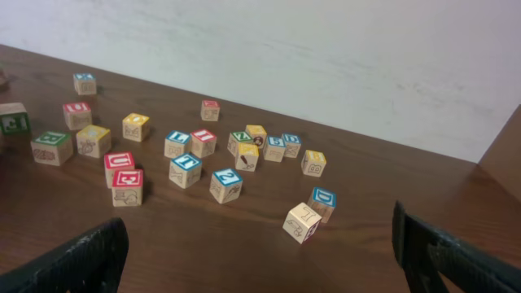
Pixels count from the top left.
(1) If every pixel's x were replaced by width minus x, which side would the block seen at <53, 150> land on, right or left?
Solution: right
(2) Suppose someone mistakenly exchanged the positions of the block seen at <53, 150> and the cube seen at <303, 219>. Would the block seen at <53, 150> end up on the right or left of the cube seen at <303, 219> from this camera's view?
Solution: right
